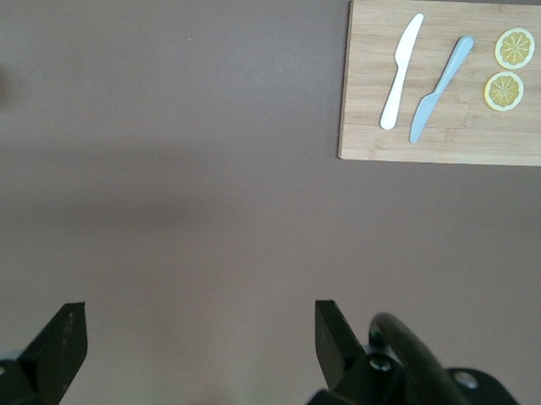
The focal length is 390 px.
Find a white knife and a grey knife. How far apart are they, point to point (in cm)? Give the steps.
White knife: at (406, 46), depth ~ 57.9 cm
Grey knife: at (466, 43), depth ~ 57.6 cm
Offset across the image ~ 9.0 cm
Depth offset = 57.9 - 57.6 = 0.3 cm
Straight-line distance = sqrt(offset across the image**2 + depth offset**2) = sqrt(9.0**2 + 0.3**2) = 9.0 cm
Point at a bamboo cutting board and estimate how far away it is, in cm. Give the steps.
Location: (466, 131)
Edges: (441, 162), (448, 2)
Span in the image = sqrt((448 - 441)**2 + (162 - 2)**2) = 160 px
Real span ~ 24.0 cm
Distance = focal length * real span / span in the image = 390 * 24.0 / 160 = 58.5 cm
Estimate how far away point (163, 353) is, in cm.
66.9
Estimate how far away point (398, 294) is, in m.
0.656
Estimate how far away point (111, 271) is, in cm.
64.4
